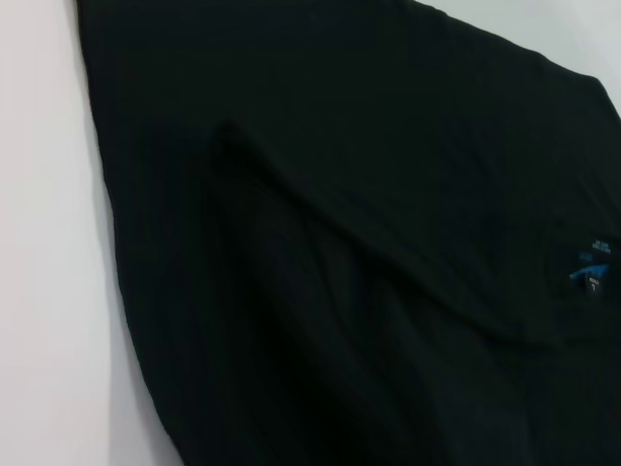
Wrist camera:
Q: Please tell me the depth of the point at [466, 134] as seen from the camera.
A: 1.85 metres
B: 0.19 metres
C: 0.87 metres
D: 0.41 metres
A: D
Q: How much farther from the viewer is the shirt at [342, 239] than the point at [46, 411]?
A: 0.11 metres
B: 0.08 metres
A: A
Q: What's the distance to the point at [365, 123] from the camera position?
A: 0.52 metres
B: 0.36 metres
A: B
